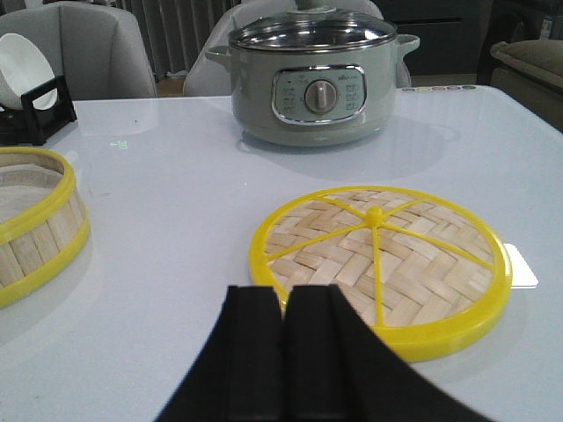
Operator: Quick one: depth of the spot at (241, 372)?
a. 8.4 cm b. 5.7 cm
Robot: a
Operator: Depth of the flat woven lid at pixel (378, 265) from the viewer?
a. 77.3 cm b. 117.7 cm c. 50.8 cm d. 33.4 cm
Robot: d
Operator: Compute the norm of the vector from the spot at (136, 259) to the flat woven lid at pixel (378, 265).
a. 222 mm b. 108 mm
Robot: a
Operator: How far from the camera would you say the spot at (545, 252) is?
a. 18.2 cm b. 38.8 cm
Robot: b
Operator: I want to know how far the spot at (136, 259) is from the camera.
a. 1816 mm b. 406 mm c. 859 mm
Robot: b
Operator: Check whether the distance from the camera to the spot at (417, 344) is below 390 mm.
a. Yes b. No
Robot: a
